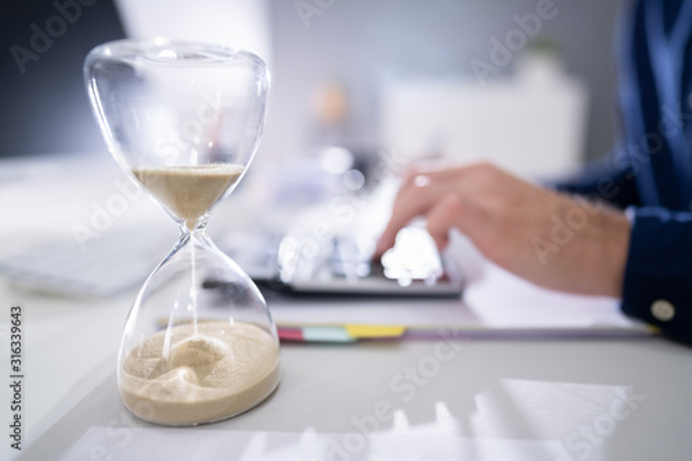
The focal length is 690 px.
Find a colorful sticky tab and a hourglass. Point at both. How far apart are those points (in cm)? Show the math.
Colorful sticky tab: at (375, 331), depth ~ 33.5 cm
Hourglass: at (187, 176), depth ~ 26.5 cm
Offset in the image plane ~ 10.3 cm
Depth offset = 33.5 - 26.5 = 7.0 cm
Straight-line distance = sqrt(offset in the image plane**2 + depth offset**2) = sqrt(10.3**2 + 7.0**2) = 12.5 cm
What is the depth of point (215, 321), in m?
0.299
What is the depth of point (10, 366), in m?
0.314
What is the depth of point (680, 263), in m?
0.363
